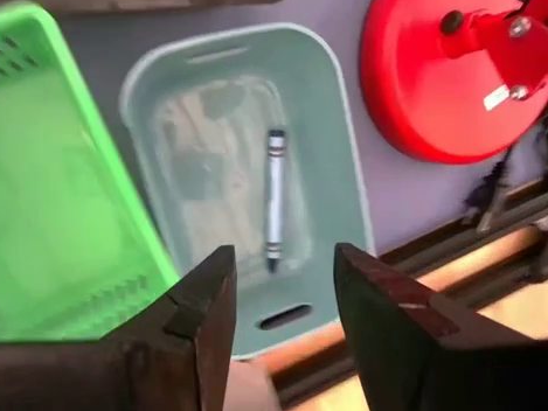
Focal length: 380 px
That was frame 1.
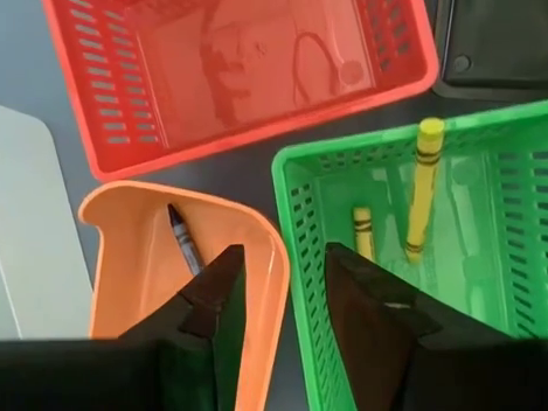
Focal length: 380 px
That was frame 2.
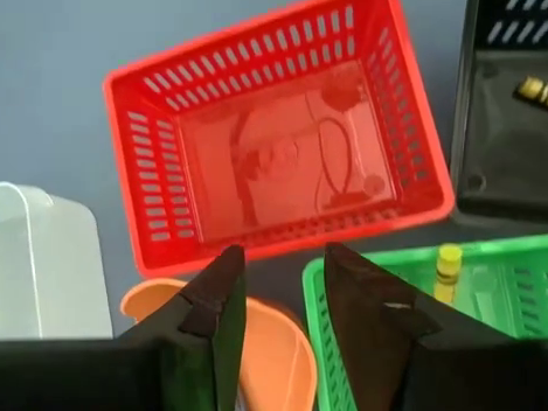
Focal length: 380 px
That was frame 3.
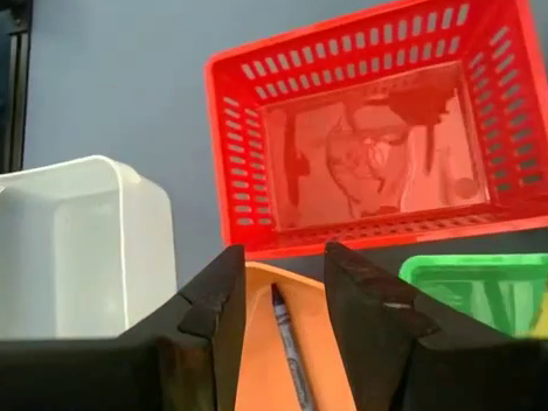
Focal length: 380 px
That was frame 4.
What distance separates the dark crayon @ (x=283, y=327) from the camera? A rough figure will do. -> approximately 23 cm
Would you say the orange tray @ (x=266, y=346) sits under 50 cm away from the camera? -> yes
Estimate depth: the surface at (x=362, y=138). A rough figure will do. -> approximately 23 cm
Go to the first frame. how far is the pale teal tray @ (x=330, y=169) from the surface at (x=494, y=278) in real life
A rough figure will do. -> approximately 19 cm
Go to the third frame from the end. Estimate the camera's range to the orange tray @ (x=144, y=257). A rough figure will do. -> approximately 22 cm
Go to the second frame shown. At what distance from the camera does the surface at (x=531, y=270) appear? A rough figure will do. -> approximately 18 cm
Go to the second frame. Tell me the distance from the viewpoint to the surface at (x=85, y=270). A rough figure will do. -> approximately 24 cm
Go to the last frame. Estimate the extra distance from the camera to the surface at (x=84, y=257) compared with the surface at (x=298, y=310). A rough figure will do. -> approximately 4 cm
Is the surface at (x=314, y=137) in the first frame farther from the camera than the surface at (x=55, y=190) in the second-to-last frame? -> no
